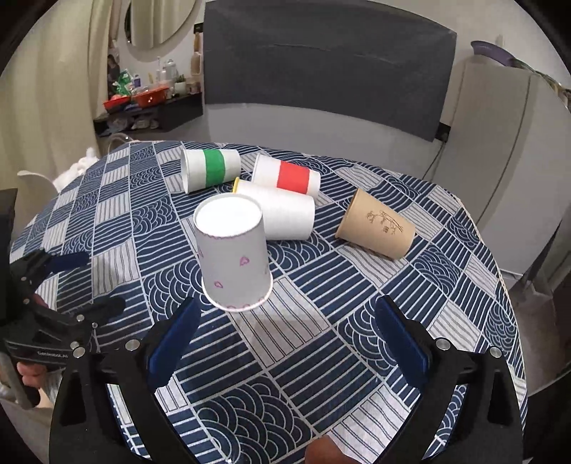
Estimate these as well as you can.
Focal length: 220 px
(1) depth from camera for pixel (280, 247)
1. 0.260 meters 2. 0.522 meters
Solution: 1. 0.260 meters
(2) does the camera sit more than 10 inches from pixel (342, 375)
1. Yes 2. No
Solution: 2. No
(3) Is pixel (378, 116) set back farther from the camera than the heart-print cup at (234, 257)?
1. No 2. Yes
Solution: 2. Yes
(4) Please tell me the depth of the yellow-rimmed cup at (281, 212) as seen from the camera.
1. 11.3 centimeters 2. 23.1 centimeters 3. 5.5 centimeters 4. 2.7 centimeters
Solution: 2. 23.1 centimeters
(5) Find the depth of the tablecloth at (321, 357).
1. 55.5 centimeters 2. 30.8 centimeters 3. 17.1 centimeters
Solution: 3. 17.1 centimeters
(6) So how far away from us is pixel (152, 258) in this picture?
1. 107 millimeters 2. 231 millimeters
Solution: 2. 231 millimeters
